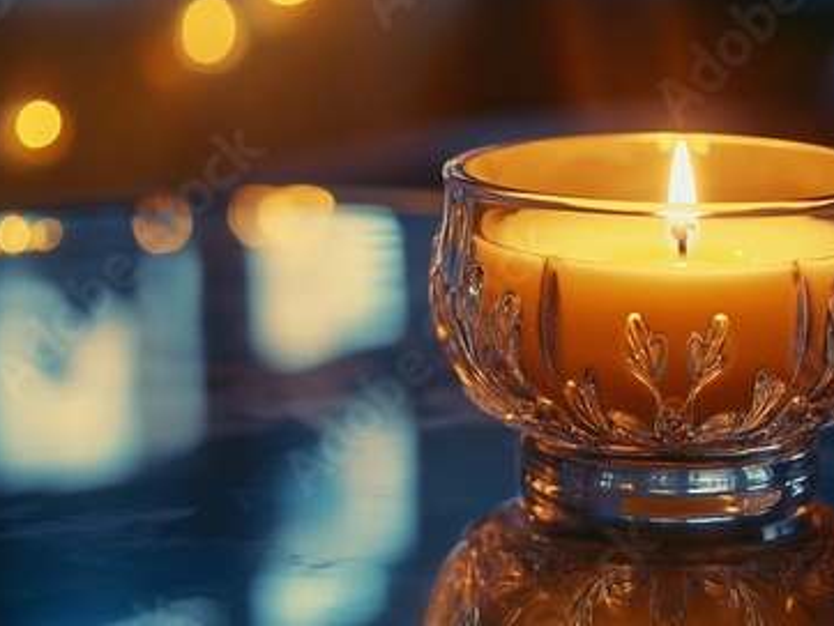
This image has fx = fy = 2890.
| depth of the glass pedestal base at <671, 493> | 60.8 cm. |
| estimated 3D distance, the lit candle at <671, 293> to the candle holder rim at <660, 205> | 2.3 cm. |
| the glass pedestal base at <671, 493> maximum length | 6.1 cm. |
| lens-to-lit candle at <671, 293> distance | 59.8 cm. |
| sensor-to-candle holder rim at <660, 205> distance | 58.4 cm. |
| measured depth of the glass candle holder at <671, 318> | 59.7 cm. |
